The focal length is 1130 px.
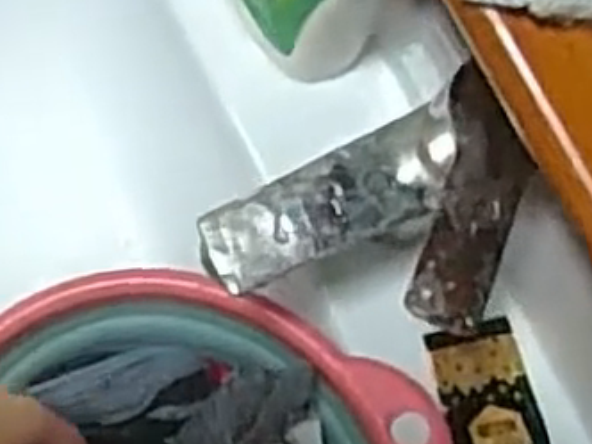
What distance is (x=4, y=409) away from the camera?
20.06 inches

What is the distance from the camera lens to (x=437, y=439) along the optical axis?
1.924 feet

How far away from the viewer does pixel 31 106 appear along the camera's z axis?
0.755 meters

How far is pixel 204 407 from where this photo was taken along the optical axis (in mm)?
633

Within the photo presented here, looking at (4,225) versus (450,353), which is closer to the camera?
(450,353)

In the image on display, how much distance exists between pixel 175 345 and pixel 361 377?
10.7 centimetres

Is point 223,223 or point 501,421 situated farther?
point 501,421

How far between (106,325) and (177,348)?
42mm

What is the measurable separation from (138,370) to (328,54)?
20.3cm

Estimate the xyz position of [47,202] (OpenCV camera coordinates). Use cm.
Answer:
(-17.4, -1.4, 78.2)

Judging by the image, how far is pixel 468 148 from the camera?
46.8 centimetres

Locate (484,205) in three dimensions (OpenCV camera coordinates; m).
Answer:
(0.070, -0.007, 0.457)

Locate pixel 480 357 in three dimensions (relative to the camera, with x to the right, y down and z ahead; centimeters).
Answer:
(9.1, 6.9, 61.2)

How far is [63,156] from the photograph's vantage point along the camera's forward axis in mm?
774

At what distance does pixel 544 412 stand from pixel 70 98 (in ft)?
1.184

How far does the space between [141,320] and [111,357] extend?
0.089 feet

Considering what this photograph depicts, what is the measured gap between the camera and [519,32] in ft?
1.122

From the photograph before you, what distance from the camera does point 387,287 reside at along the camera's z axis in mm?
605

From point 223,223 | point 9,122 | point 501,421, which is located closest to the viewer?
point 223,223

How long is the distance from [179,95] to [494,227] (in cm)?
35.9

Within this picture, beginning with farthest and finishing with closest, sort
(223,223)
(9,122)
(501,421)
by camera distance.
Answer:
(9,122)
(501,421)
(223,223)

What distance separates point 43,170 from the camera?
0.774 meters

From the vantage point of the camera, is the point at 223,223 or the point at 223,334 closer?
the point at 223,223
